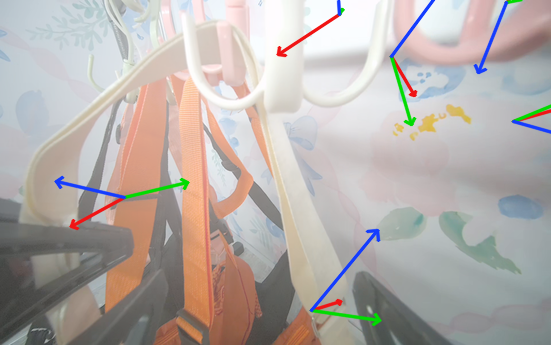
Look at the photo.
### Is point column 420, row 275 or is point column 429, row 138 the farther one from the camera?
point column 420, row 275

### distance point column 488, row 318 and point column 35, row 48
approximately 895 millimetres

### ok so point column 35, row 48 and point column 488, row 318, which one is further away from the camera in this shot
point column 35, row 48

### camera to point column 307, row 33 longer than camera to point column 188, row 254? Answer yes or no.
yes

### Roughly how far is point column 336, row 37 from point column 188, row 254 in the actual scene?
approximately 335 millimetres

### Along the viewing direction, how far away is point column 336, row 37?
approximately 287 millimetres

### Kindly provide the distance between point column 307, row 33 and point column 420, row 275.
approximately 405 millimetres

